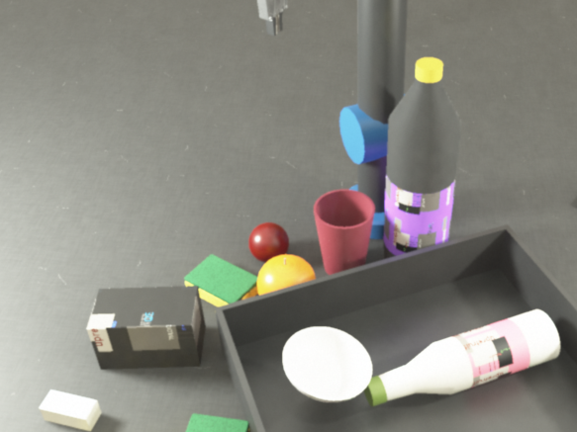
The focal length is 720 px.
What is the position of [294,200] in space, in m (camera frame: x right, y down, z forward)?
(0.009, -0.025, 1.134)

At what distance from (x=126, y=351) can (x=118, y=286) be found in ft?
0.499

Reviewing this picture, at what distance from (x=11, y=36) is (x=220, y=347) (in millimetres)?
1043

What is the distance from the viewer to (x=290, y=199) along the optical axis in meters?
1.136

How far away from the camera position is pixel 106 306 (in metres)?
0.878

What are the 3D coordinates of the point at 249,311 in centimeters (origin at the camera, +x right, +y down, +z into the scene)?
(-4.6, 11.6, 88.3)

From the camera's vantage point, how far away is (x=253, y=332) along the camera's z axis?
35.78 inches

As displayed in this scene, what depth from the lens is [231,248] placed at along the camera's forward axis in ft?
3.467

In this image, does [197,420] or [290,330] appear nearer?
[197,420]

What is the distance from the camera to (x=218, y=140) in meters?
1.269

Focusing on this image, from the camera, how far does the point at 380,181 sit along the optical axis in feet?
3.306

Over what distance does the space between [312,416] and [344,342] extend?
0.298 feet

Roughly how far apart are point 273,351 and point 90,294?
27.6cm

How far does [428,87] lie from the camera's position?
819 mm

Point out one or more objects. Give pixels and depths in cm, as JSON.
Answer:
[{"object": "block", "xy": [70, 410], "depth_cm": 83.1}, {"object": "bottle", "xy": [421, 164], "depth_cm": 85.6}, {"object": "ball", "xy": [268, 241], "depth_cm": 99.2}]

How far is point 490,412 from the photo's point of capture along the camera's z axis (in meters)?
0.821
